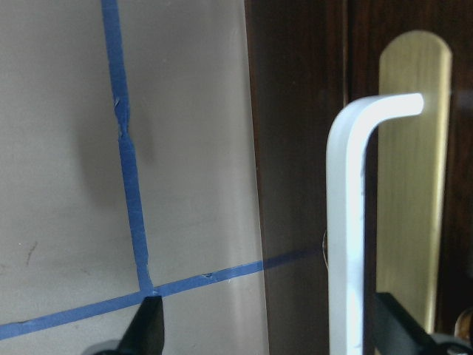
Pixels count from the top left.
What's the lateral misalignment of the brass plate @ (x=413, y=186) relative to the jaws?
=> right: 53 mm
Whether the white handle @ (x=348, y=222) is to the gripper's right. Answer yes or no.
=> yes
